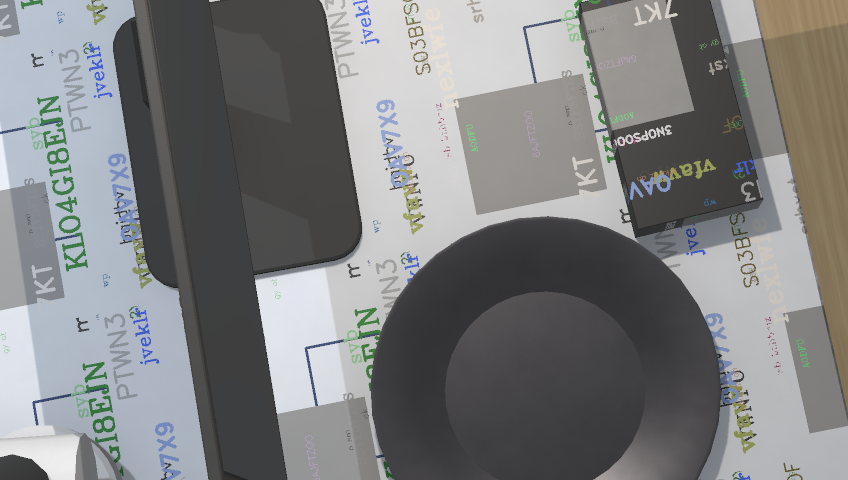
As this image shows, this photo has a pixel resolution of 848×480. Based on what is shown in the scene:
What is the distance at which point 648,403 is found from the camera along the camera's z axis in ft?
5.50

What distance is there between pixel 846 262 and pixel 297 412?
92.9 centimetres

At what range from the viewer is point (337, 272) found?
67.26 inches

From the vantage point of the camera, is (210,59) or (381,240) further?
(381,240)

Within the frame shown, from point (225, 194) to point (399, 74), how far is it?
0.26 meters

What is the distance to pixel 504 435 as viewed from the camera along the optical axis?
1679mm

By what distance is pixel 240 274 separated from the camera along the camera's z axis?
5.000 ft

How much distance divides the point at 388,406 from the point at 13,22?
43.0 centimetres

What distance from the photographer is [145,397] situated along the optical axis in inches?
66.94

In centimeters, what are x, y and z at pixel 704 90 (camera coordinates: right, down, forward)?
(21.3, -11.4, 167.5)

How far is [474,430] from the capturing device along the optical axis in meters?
1.68

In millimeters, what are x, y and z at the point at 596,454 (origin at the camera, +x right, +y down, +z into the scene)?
(131, 163, 1674)

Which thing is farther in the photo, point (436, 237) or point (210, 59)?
point (436, 237)

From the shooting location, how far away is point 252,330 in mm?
1537

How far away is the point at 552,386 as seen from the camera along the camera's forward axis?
168.3cm

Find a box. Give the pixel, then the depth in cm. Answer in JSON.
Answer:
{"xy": [669, 111], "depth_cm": 167.4}

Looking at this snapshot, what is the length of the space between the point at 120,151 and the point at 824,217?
0.98 meters

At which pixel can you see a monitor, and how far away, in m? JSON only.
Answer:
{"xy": [205, 194], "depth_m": 1.399}
